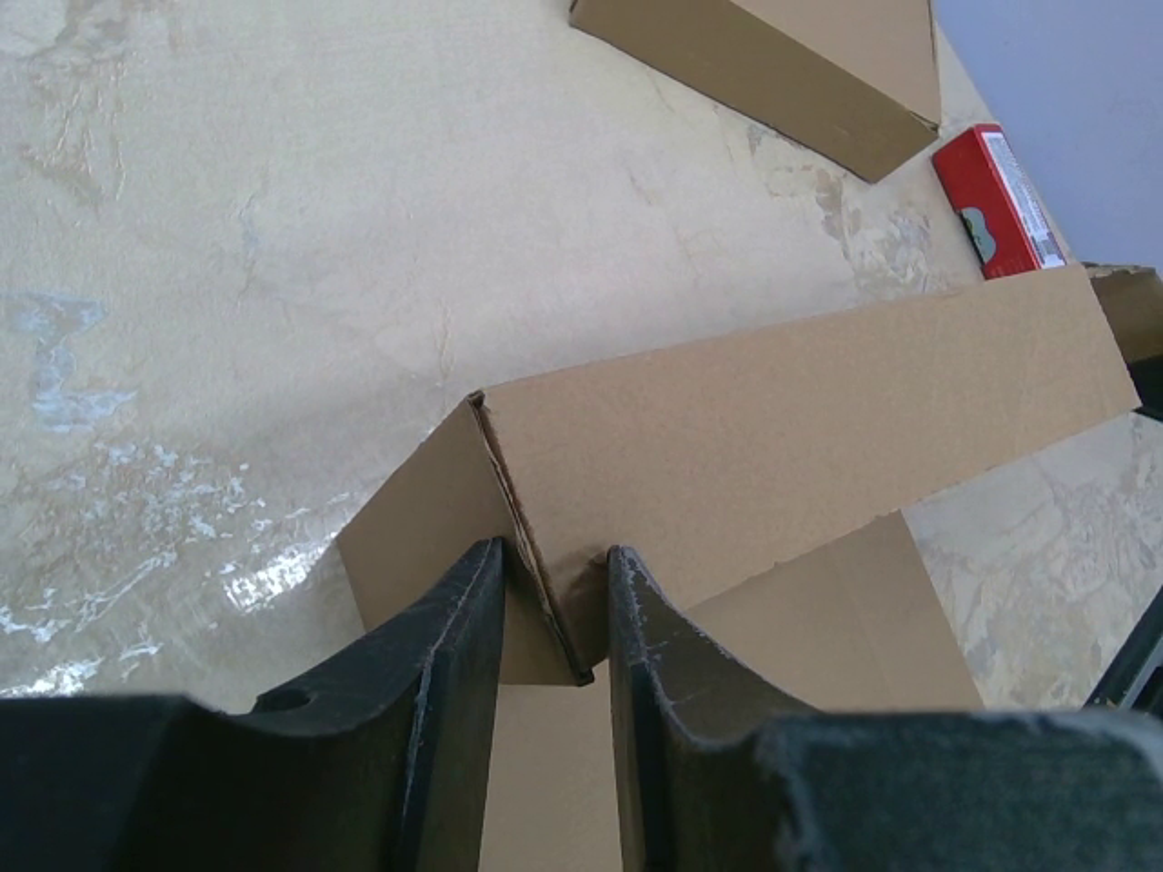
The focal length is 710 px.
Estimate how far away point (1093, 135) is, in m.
0.651
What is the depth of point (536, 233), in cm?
38.2
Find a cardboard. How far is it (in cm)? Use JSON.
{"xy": [729, 455], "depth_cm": 16.8}
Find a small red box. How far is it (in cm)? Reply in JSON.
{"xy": [991, 195], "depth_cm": 55.1}
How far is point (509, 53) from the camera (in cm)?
41.0
